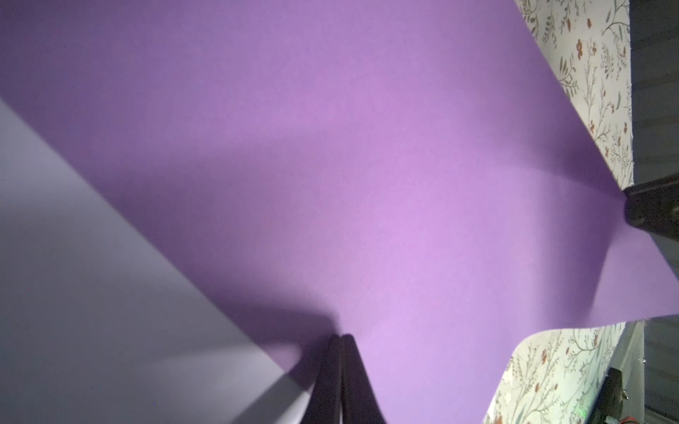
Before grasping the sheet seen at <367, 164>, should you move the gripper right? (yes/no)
yes

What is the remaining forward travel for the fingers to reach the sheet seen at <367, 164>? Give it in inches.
1.2 in

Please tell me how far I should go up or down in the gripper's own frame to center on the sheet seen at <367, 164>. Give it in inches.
2.4 in up

